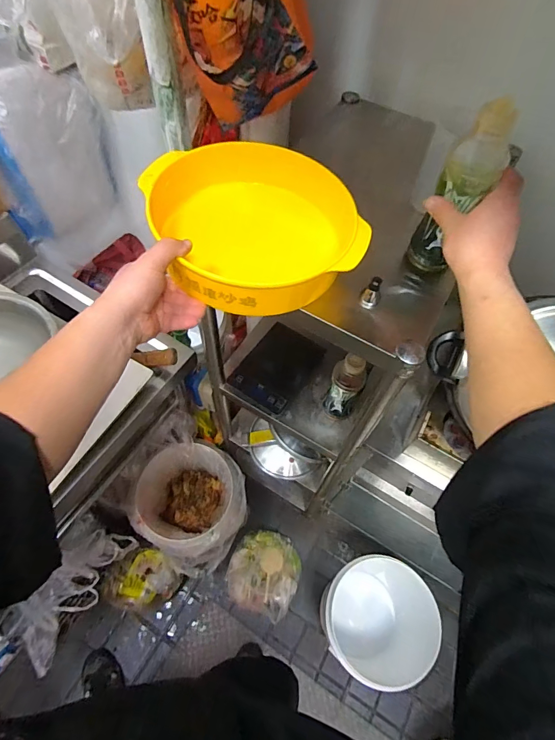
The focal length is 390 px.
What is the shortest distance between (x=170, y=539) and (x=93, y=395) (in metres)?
0.94

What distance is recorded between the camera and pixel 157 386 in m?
0.93

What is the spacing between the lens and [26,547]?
0.974 feet

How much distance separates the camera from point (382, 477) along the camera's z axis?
3.321 ft

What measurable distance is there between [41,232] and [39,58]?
42.3 cm

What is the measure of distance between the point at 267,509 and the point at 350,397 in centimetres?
89.6

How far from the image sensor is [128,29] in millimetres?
548

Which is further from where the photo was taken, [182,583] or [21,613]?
[182,583]

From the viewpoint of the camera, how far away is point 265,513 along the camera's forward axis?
153.7cm

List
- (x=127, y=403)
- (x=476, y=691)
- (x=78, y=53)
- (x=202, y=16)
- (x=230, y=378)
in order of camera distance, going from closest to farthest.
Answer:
(x=476, y=691) < (x=202, y=16) < (x=78, y=53) < (x=127, y=403) < (x=230, y=378)

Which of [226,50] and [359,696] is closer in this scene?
[226,50]

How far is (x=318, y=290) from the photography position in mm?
527

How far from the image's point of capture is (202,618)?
1.40 m

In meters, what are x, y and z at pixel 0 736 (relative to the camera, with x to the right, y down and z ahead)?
(-0.163, 0.215, 0.227)

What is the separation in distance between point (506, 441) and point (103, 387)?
1.231 feet

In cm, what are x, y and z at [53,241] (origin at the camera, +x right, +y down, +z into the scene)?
(-69.1, -39.8, 119.1)

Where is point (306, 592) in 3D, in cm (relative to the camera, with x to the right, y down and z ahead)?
(11.0, 85.0, 147.1)

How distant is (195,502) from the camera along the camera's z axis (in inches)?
55.60

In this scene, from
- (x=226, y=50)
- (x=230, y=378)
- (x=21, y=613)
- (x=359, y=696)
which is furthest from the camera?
(x=359, y=696)

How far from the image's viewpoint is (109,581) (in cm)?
135.1

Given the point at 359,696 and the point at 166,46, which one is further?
the point at 359,696

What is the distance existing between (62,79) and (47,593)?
1396 mm

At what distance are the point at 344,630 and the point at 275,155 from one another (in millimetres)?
1614
